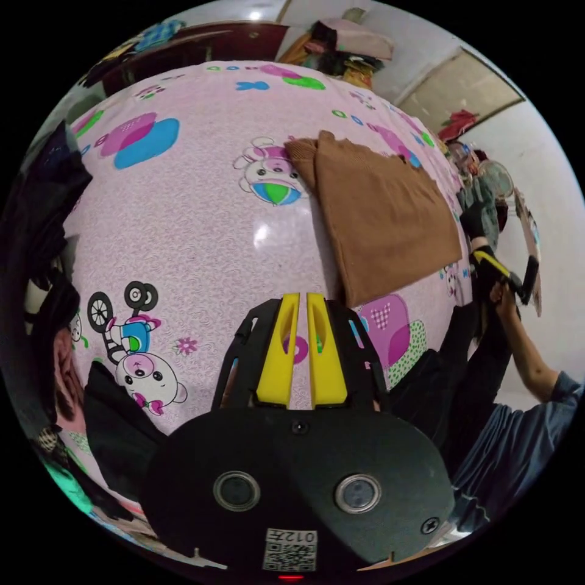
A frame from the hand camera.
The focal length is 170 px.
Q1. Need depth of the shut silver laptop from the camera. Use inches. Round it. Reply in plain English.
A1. This image doesn't seem to have a shut silver laptop in it.

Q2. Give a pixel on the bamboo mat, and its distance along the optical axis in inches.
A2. This photo doesn't show any bamboo mat.

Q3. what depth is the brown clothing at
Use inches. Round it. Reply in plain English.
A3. 12 in.

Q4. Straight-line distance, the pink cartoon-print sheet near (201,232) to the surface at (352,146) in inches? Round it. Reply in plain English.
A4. Close to 16 in.

